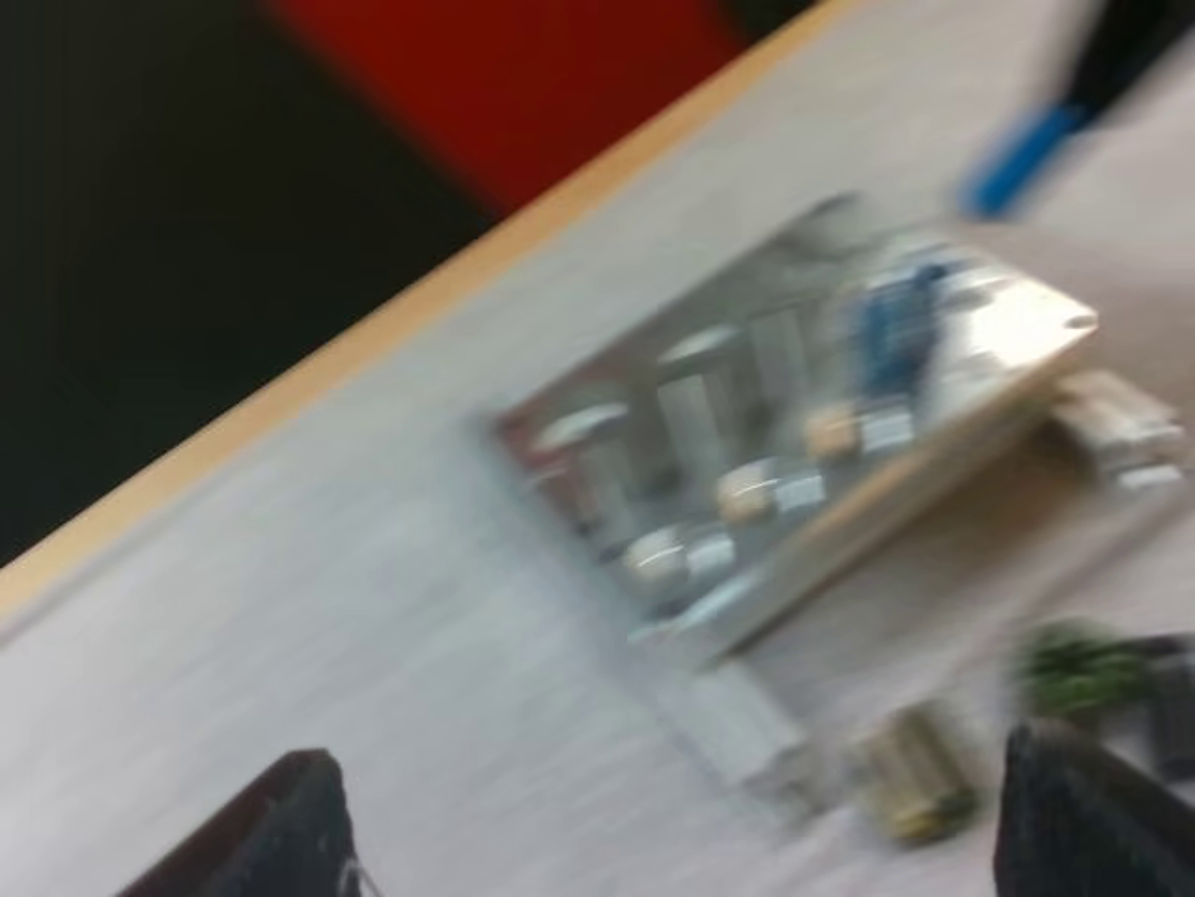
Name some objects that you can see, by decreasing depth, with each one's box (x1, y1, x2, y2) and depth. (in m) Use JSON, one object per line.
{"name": "silver metal cylinder", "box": [749, 306, 810, 413], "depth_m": 0.568}
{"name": "silver metal cylinder", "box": [657, 325, 745, 490], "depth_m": 0.553}
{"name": "blue plastic object", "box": [857, 263, 947, 400], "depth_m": 0.544}
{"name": "gray metal tray", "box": [495, 219, 1098, 669], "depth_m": 0.531}
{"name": "silver metal cylinder", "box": [538, 400, 646, 548], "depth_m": 0.508}
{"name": "silver metal cylinder", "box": [622, 523, 736, 594], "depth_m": 0.502}
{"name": "green plastic object", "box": [1018, 620, 1148, 729], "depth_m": 0.429}

